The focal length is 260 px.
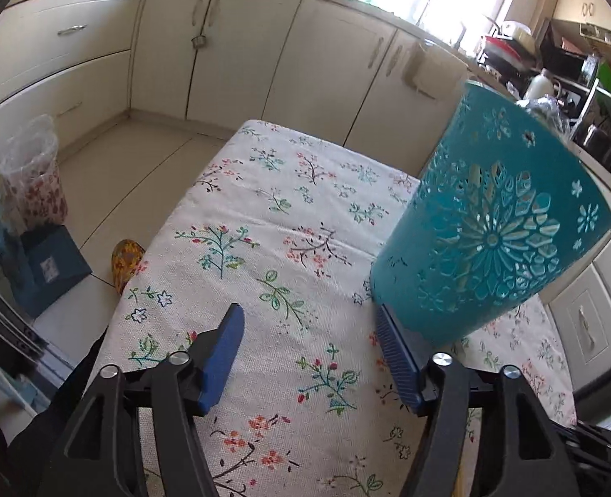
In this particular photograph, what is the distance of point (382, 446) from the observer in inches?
4.29

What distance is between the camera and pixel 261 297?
0.154m

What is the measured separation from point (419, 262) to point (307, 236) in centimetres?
9.2

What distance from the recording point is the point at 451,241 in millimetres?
120

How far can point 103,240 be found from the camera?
569 millimetres

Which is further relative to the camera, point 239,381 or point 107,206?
point 107,206

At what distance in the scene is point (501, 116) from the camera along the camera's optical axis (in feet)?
0.255

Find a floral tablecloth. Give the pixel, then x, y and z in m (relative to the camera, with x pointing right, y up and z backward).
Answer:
[268,204], at (-0.031, 0.037, -0.211)

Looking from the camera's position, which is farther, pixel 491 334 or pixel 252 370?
pixel 491 334

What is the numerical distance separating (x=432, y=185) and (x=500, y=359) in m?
0.194

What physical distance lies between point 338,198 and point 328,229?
53 millimetres

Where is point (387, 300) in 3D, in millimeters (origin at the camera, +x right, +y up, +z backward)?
(58, -37, -171)

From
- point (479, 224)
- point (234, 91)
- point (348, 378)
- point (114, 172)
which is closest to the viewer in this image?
point (479, 224)

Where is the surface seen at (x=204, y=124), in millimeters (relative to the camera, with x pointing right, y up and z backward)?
(-470, 569, -1017)

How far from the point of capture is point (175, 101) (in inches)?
36.54

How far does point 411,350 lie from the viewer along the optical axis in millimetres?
82

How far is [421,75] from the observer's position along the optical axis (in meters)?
0.668

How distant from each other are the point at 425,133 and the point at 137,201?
1124 mm
